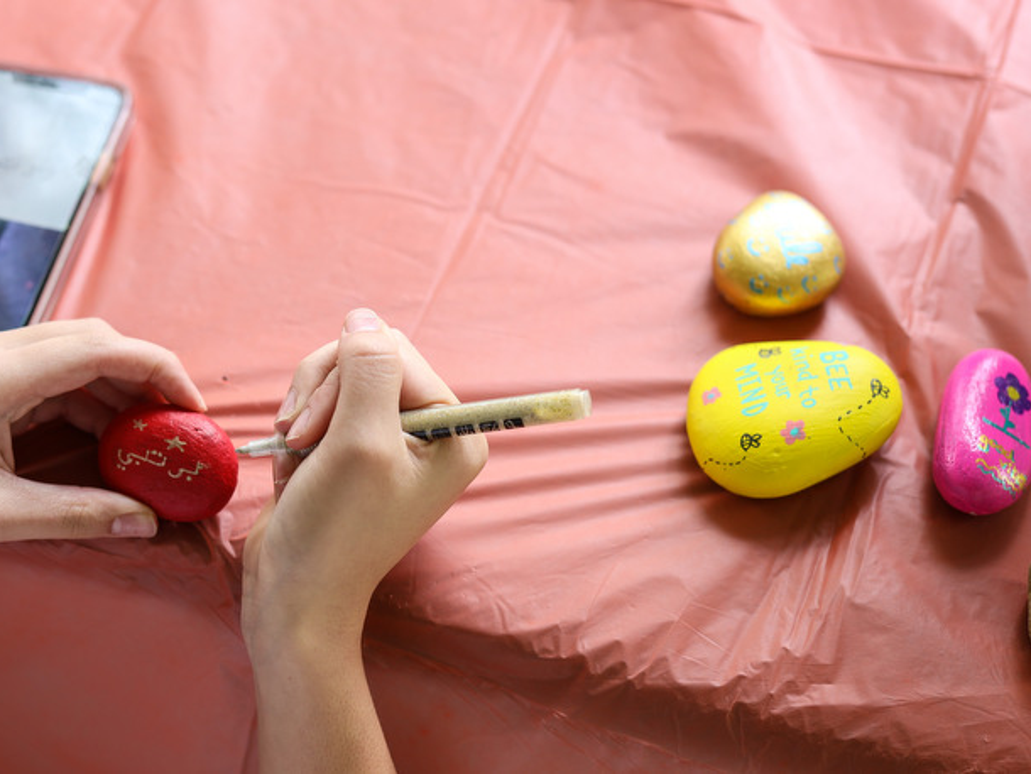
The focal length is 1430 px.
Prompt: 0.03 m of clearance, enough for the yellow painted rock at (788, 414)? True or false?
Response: False.

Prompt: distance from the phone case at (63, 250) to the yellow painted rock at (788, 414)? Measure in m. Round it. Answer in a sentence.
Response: The vector from the phone case at (63, 250) to the yellow painted rock at (788, 414) has a length of 0.32 m.

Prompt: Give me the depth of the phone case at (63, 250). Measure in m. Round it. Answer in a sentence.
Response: Along the camera's viewing axis, the phone case at (63, 250) is 0.64 m out.

